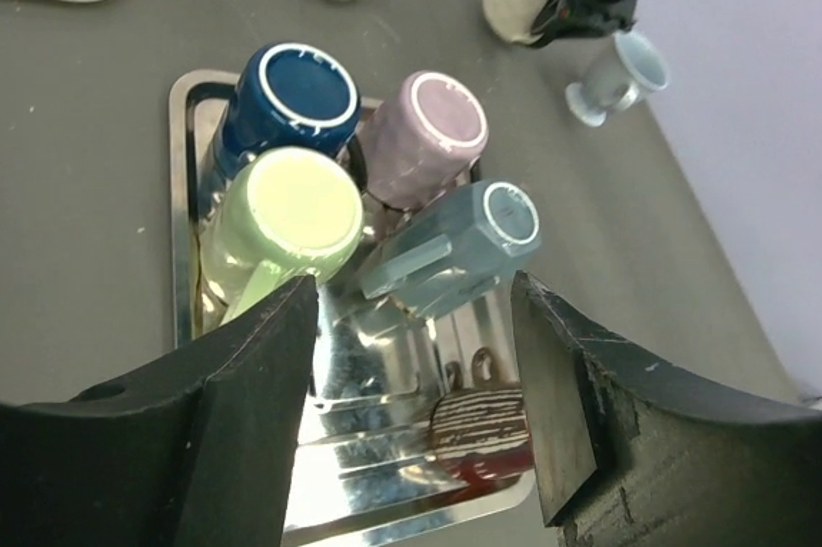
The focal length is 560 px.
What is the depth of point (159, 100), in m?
0.412
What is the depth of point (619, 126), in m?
0.744
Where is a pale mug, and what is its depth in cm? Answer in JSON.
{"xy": [289, 219], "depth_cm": 32.0}
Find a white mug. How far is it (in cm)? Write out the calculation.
Location: (628, 72)
Edges: (580, 120), (654, 46)
Size in pixels = sqrt((654 - 580)**2 + (120 - 46)**2) = 105 px
True size ~ 12.1 cm
Distance = focal length * true size / size in pixels = 560 * 12.1 / 105 = 64.5 cm
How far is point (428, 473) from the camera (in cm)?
38.9
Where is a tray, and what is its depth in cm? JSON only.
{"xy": [370, 486], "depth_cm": 36.5}
